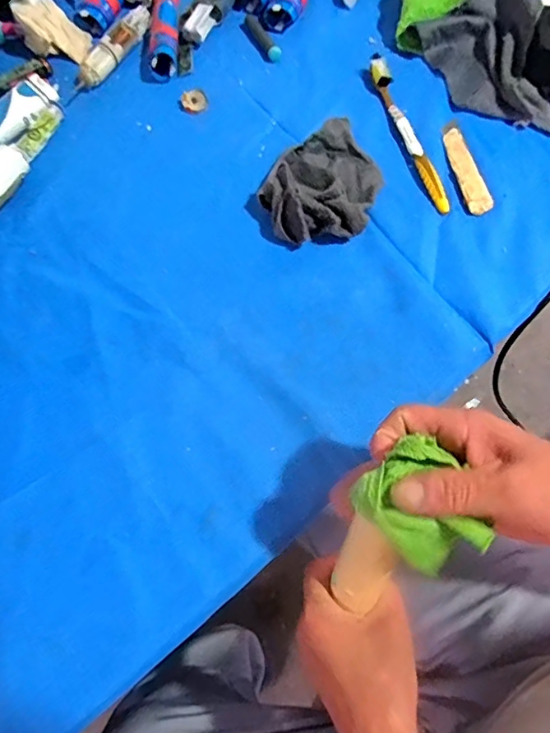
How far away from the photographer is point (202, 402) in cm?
38.7

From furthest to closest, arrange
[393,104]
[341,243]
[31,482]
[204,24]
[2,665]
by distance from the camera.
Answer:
1. [204,24]
2. [393,104]
3. [341,243]
4. [31,482]
5. [2,665]

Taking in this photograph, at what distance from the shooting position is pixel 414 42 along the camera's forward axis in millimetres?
495

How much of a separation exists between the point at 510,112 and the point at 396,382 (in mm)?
294

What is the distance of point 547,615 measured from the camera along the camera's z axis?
1.219 ft

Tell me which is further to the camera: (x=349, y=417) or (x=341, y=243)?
(x=341, y=243)

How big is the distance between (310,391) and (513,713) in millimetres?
272

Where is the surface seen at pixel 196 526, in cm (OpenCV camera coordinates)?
(-5.7, 11.8, 35.3)

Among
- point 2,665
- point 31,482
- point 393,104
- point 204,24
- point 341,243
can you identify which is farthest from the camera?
point 204,24

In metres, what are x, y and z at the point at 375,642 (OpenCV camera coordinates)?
(0.065, 0.178, 0.306)

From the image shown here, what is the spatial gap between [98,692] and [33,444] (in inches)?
7.26

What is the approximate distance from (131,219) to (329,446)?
28.0 centimetres

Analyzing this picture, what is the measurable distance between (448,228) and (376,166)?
9.0 centimetres

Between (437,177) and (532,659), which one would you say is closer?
(532,659)

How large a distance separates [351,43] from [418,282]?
0.982 feet

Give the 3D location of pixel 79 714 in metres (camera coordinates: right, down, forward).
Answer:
(-0.129, 0.230, 0.318)

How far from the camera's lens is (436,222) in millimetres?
428

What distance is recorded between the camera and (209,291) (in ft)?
1.382

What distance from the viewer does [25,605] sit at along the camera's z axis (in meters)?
0.344

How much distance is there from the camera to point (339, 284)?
16.20 inches

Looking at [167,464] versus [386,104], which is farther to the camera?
[386,104]

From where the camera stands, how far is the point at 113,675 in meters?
0.323

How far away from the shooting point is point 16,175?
46.7 cm
